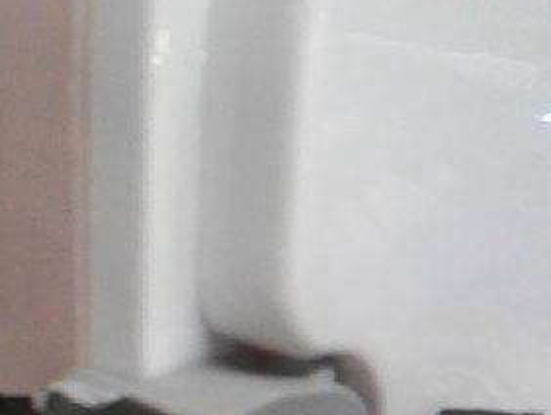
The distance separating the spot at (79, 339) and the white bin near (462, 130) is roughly 4.9 centimetres.
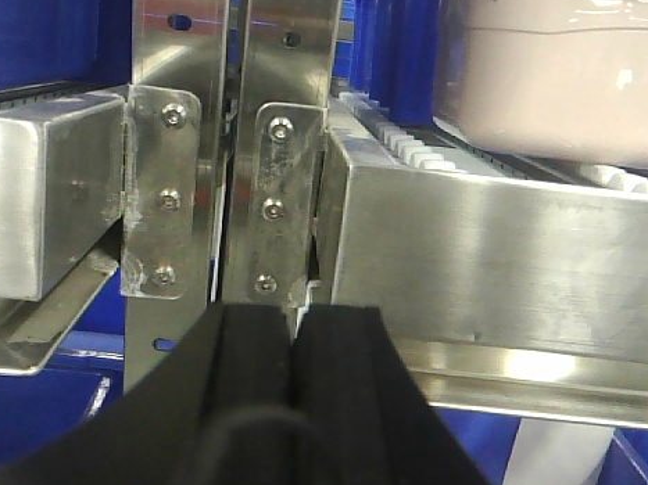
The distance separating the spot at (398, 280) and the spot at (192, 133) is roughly 15.4 centimetres.
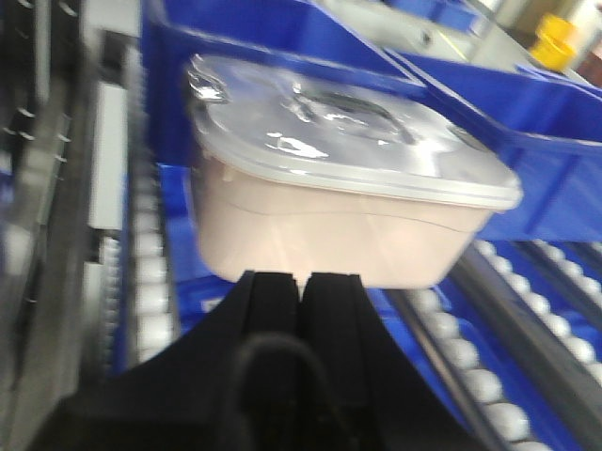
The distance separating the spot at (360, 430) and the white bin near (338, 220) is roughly 31.8 centimetres.
